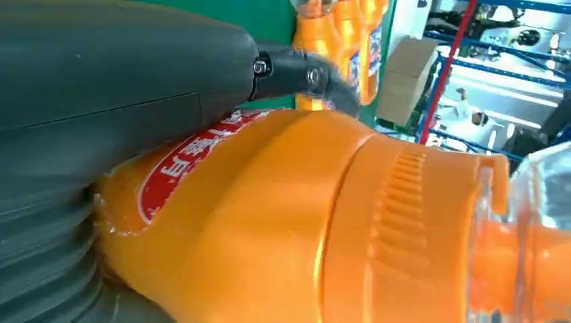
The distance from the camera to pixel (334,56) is 400 millimetres.
